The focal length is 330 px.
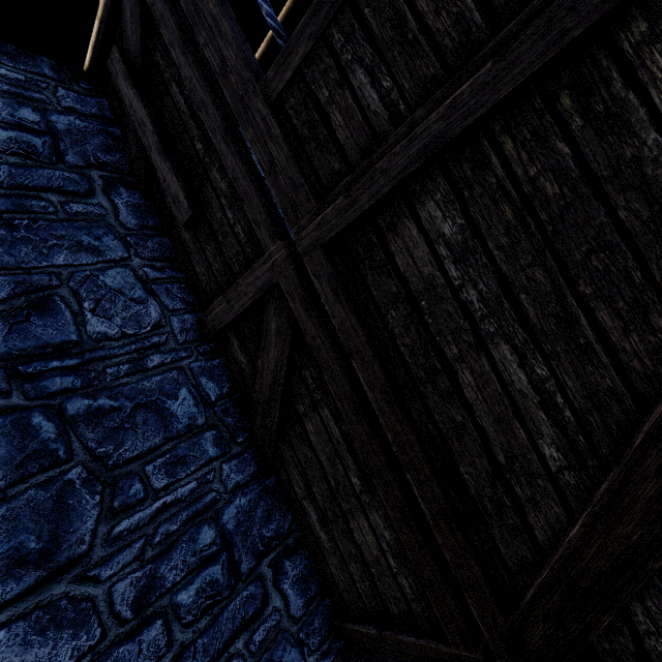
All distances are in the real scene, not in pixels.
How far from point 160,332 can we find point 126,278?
0.53m

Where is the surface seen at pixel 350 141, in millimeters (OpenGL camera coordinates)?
(107, 1061, -1851)

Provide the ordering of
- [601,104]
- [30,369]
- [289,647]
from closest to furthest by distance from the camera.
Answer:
[601,104] → [30,369] → [289,647]

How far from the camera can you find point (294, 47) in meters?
1.91

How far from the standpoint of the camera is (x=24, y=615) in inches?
68.0

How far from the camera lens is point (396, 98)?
65.2 inches

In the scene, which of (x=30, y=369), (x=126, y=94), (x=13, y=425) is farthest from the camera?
(x=126, y=94)

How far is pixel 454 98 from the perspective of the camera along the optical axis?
1467mm

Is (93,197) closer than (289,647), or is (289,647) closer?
(289,647)

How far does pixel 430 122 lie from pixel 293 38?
1050 mm

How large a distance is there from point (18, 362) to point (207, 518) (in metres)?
1.66

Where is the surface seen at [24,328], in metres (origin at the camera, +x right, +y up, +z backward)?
(-2.03, 0.02, -2.19)

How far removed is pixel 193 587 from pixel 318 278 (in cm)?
227

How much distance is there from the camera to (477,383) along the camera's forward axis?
69.2 inches

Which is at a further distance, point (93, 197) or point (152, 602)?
point (93, 197)

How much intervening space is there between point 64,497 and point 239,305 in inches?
64.2

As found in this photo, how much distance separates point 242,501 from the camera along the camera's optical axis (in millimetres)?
2732

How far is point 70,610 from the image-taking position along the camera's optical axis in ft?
6.06

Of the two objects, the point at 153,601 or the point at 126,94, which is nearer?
the point at 153,601

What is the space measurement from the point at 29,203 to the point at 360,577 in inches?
152

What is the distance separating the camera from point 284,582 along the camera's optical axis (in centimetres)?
271

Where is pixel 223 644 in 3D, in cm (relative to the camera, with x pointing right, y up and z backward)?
(-73, -215, -227)

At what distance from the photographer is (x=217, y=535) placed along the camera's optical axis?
2.51 m
